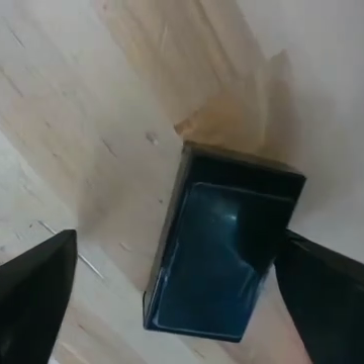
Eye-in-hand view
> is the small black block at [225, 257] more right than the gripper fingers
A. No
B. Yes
B. Yes
